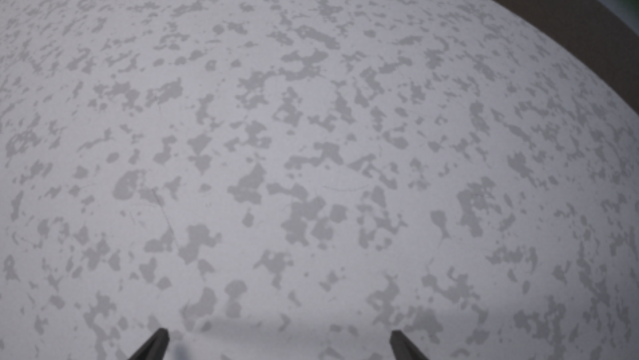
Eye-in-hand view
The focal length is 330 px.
Operator question: how far should I jog the arm left/right and up/down to center on the spot at pixel (7, 208) (inches)?

6.4 left and 1.5 up

how far do my fingers have to go to hit the spot at pixel (612, 250), each way
Measure in inches.

8.6 right, 0.5 up and 0.9 forward

The spot at pixel (96, 317) is to the right of the end effector, true? Reply YES or NO.

NO

Depth reading at the spot at pixel (7, 208) (inches)? Number only.

5.8

how far is the spot at pixel (96, 317) in front of gripper along the direction its pointing
Measure in inches. Number only.

0.3

